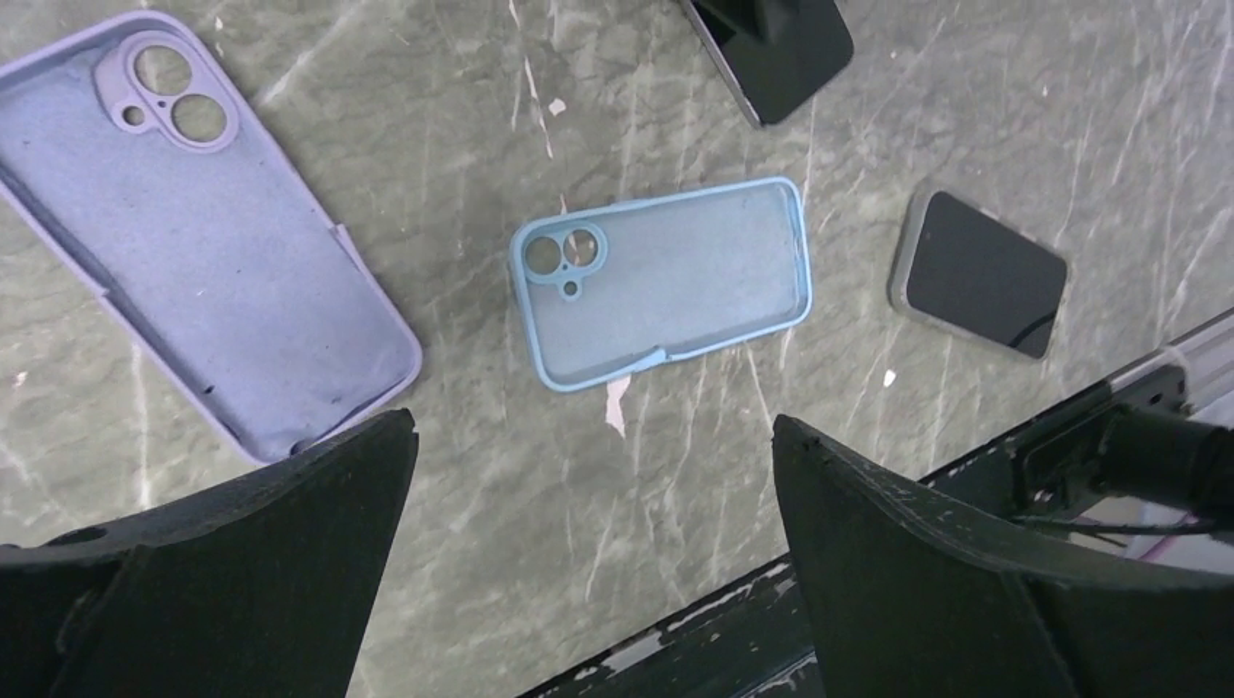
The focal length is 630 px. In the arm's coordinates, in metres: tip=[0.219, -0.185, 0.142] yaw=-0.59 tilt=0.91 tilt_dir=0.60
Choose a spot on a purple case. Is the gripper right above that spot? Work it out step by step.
Purple case: at (178, 211)
Where the gripper would land: (465, 373)
Gap right in the picture ≈ -0.101 m
Gap up in the picture ≈ 0.060 m
Picture right, in the arm's axes = (cos(yaw), sin(yaw)) = (cos(-0.59), sin(-0.59)) = (0.831, -0.556)
Picture up, in the arm's axes = (-sin(yaw), cos(yaw)) = (0.556, 0.831)
Move = gap right * picture right + gap up * picture up = -0.101 * (0.831, -0.556) + 0.060 * (0.556, 0.831) = (-0.051, 0.106) m
Goal = tip + move = (0.219, -0.185) + (-0.051, 0.106) = (0.168, -0.079) m
Length of the move = sqrt((-0.051)^2 + 0.106^2) = 0.118 m
Lined up (within 0.02 m)? 0.118 >= 0.02, so no
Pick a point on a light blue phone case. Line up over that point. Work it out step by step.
Light blue phone case: at (657, 279)
Where the gripper would land: (465, 373)
Gap right in the picture ≈ 0.088 m
Gap up in the picture ≈ 0.042 m
Picture right, in the arm's axes = (cos(yaw), sin(yaw)) = (cos(-0.59), sin(-0.59)) = (0.831, -0.556)
Picture up, in the arm's axes = (-sin(yaw), cos(yaw)) = (0.556, 0.831)
Move = gap right * picture right + gap up * picture up = 0.088 * (0.831, -0.556) + 0.042 * (0.556, 0.831) = (0.096, -0.014) m
Goal = tip + move = (0.219, -0.185) + (0.096, -0.014) = (0.315, -0.199) m
Length of the move = sqrt(0.096^2 + (-0.014)^2) = 0.097 m
Lined up to begin with (within 0.02 m)? 0.097 >= 0.02, so no
